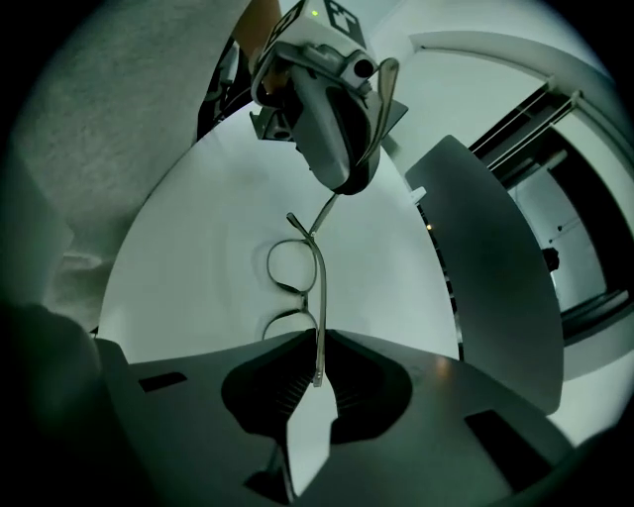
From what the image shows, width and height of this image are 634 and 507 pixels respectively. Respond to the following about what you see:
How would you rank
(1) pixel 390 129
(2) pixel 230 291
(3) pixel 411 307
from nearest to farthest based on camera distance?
(2) pixel 230 291 < (3) pixel 411 307 < (1) pixel 390 129

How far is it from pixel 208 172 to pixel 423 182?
0.626m

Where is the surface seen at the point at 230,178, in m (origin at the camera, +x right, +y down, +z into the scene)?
(-0.122, -0.103, 0.174)

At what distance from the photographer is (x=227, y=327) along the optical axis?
11.2cm

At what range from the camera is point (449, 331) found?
0.277m

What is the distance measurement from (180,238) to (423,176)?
68.0cm

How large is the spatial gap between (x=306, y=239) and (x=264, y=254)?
0.058 metres

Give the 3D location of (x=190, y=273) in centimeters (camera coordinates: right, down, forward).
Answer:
(-11.9, 1.8, 11.3)

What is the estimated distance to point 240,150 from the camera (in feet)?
0.671

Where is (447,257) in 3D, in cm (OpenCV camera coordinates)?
(36.4, 1.0, 35.2)

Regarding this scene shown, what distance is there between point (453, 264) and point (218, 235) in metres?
0.515

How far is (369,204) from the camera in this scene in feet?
0.999

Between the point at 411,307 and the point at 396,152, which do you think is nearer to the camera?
the point at 411,307

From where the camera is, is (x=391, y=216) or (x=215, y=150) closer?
(x=215, y=150)

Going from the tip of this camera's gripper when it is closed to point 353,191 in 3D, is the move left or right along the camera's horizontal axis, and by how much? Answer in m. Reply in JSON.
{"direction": "right", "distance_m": 0.031}

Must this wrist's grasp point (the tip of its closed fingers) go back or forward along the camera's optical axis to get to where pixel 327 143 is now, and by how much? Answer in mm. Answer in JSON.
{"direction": "back", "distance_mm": 24}

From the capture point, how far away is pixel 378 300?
0.676ft

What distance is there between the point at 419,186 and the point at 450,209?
0.533ft

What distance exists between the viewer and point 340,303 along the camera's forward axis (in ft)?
0.573

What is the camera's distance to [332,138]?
0.080 m

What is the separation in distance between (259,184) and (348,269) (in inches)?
6.80

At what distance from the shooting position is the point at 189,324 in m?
0.097

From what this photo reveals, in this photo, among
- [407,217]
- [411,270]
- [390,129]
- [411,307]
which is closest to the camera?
[411,307]

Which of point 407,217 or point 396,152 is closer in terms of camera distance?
point 407,217

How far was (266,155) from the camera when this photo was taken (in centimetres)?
22.5

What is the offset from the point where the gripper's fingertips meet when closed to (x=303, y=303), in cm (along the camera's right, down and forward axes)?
(-1.0, -0.1, 4.7)

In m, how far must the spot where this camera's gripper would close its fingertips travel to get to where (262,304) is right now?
0.056
